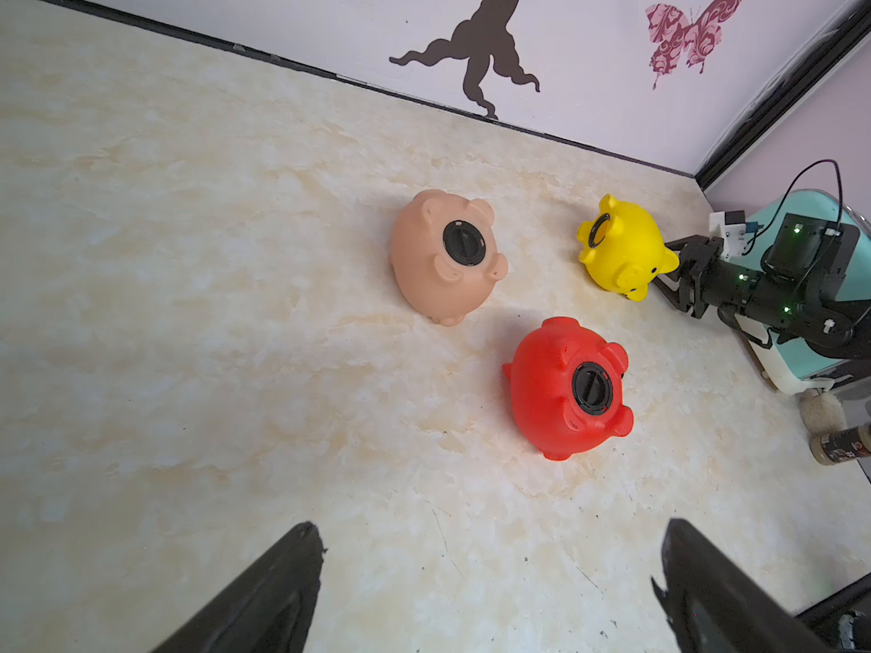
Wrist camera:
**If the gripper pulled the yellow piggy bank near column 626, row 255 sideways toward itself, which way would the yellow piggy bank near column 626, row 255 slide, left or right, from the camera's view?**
left

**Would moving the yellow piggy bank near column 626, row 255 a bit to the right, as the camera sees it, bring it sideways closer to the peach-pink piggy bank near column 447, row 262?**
no

